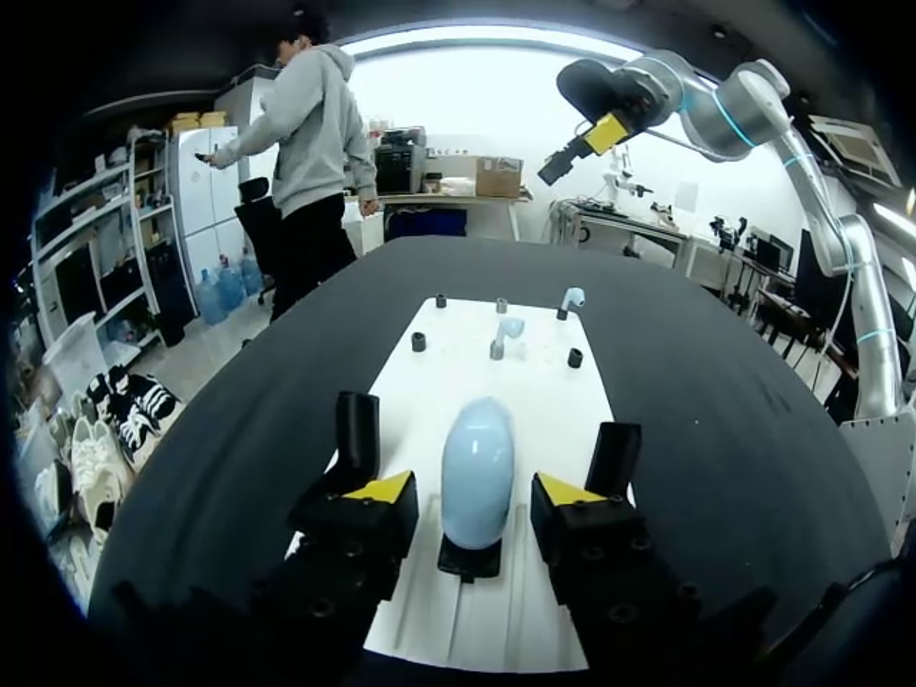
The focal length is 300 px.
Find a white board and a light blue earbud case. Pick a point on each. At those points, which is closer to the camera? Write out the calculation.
White board: pixel (553, 394), depth: about 19.7 cm
Light blue earbud case: pixel (475, 458), depth: about 8.9 cm
Comparison: 8.9 < 19.7
Closer: light blue earbud case
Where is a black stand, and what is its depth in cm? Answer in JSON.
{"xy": [470, 556], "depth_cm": 8.7}
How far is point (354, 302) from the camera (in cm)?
32.5
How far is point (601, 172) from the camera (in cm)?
230.7
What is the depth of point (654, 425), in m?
0.184
